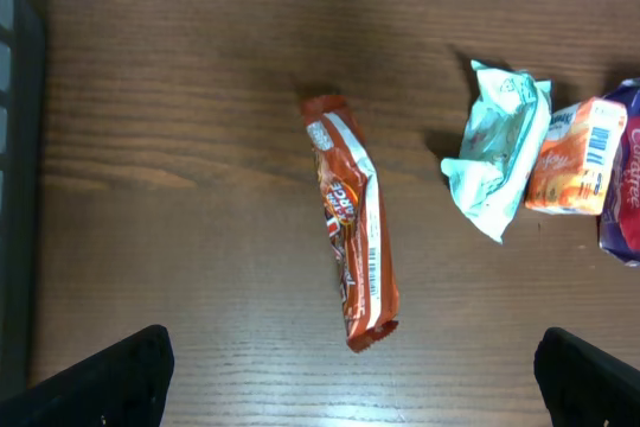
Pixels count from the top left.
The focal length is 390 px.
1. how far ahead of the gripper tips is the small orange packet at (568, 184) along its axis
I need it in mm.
Around 161mm forward.
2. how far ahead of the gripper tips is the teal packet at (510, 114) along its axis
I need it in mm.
Around 191mm forward.
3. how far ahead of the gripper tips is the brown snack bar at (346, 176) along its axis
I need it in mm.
Around 170mm forward.
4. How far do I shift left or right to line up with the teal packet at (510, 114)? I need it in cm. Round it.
Best guess: 11cm to the right.
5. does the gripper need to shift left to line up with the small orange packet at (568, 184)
no
